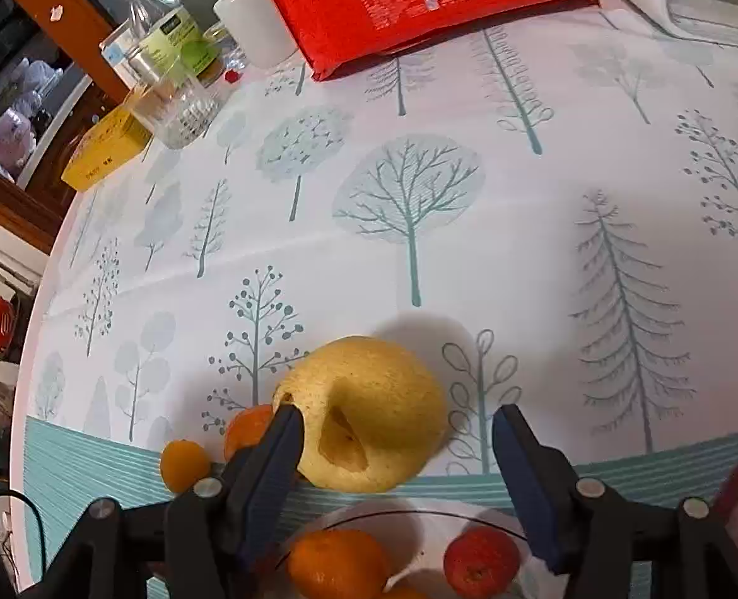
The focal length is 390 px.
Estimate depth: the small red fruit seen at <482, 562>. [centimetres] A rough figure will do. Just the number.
12
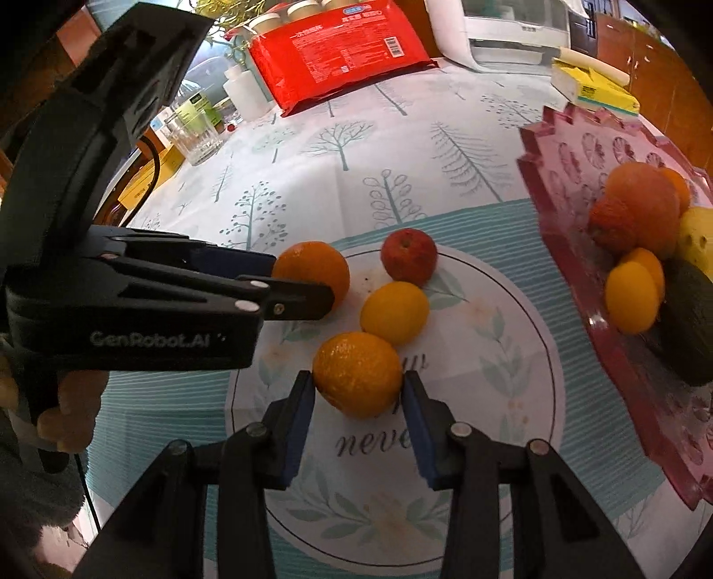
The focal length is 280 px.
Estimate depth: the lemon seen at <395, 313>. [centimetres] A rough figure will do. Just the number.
13
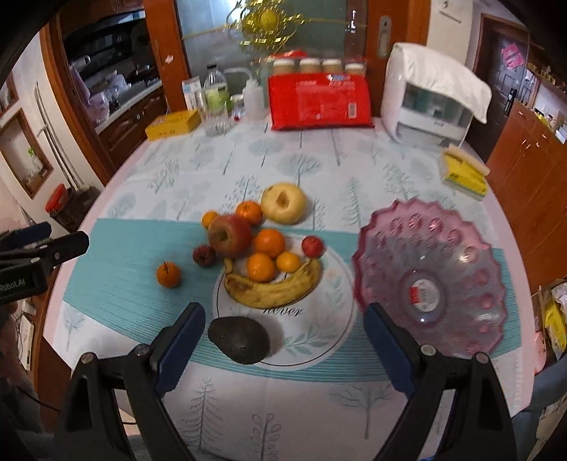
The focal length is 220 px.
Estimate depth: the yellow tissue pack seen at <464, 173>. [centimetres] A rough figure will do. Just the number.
37
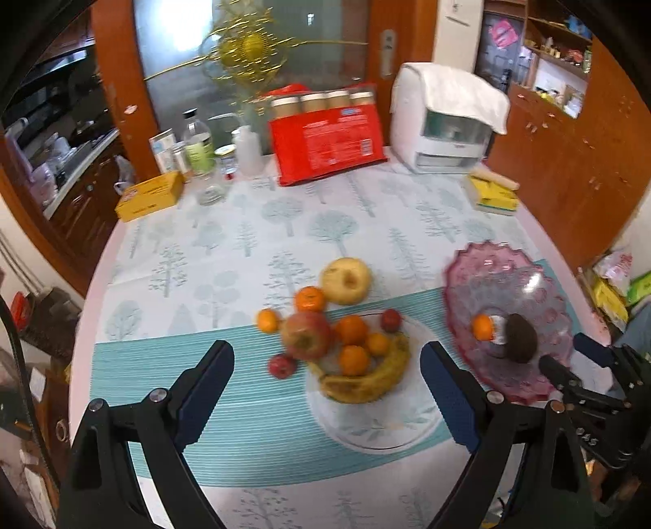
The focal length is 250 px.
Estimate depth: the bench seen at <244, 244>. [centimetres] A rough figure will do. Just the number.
45
